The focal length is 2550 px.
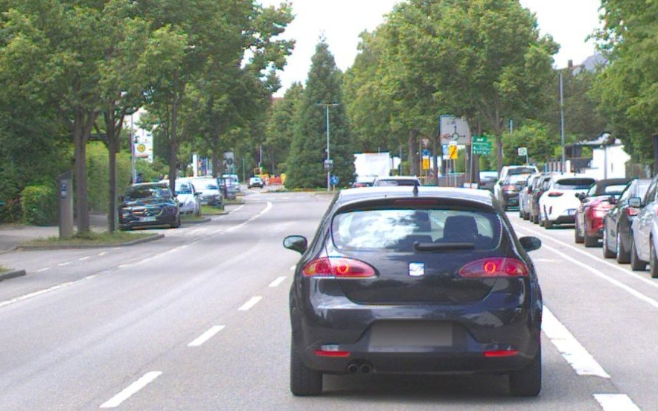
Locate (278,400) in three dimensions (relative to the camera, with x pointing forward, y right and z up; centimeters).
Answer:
(1731, -34, -132)

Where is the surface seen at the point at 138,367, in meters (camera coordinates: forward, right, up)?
(20.36, -1.51, -1.28)

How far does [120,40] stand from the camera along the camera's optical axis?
59.9m

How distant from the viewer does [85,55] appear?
5969 cm

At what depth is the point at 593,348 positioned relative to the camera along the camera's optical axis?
870 inches

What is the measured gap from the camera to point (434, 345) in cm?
1633

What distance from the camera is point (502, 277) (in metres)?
16.4

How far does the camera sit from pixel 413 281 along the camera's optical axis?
645 inches

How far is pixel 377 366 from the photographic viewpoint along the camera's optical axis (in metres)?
16.6

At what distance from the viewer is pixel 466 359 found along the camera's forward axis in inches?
644

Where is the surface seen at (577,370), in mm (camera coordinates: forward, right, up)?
(19940, 1951, -1285)

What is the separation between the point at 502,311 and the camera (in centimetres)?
1632
